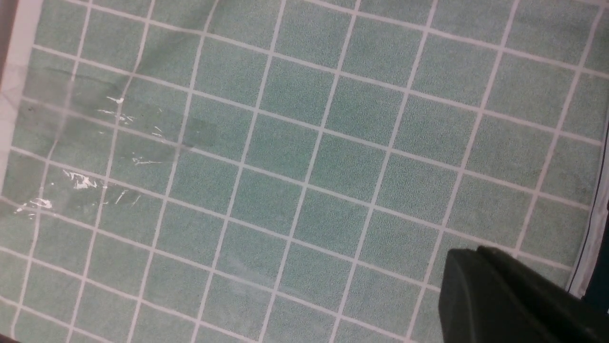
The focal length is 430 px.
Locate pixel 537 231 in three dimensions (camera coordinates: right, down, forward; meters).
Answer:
(0.148, 0.035, 0.279)

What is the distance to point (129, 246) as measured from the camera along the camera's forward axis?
1.074ft

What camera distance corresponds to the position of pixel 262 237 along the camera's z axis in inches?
12.20

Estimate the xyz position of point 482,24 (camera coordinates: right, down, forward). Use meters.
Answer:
(0.114, -0.100, 0.282)

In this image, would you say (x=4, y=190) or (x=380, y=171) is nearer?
(x=380, y=171)

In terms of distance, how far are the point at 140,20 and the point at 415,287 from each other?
0.277 metres

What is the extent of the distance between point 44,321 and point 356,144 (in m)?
0.279

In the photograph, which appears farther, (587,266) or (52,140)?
(52,140)

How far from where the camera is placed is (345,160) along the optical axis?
11.78 inches

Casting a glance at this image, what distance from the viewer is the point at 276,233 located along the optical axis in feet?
1.011

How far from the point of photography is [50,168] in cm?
33.8

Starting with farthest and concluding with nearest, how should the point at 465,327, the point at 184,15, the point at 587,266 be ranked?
the point at 184,15
the point at 587,266
the point at 465,327

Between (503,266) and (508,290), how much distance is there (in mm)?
11

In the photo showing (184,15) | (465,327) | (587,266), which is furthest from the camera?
(184,15)

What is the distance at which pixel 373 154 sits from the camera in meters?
0.296

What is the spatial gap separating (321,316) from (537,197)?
16.4 cm

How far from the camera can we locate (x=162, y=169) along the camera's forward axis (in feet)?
1.057

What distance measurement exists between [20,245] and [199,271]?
0.496 feet

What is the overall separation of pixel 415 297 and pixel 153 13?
0.278 m

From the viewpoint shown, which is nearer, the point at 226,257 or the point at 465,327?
the point at 465,327

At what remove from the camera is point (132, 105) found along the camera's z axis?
325 mm

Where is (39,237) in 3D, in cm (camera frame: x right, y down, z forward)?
(-21.2, 4.7, 34.0)

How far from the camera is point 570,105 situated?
27.5cm
